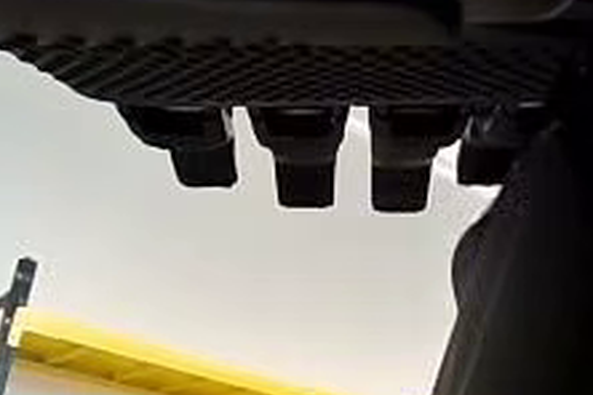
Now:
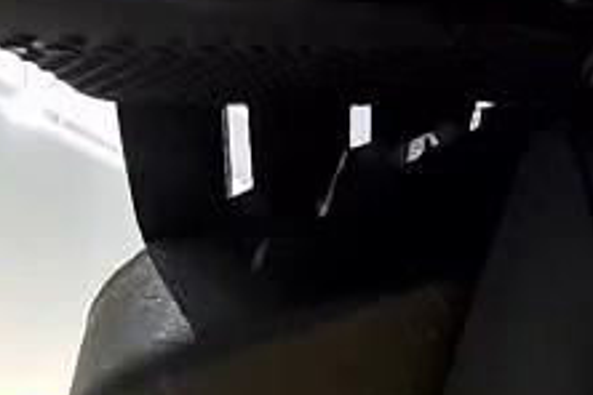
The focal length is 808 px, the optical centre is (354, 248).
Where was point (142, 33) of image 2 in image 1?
on the gripper
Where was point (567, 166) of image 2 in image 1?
on the gripper
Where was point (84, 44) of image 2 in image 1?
on the gripper
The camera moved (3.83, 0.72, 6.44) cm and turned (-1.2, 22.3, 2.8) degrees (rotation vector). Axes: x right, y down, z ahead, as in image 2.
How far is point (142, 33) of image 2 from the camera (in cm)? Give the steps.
Same point in image 1: it moves with the camera, so can't triangulate
Depth ≈ 6.4 cm
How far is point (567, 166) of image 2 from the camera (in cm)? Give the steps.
Same point in image 1: it moves with the camera, so can't triangulate
Depth ≈ 6.7 cm
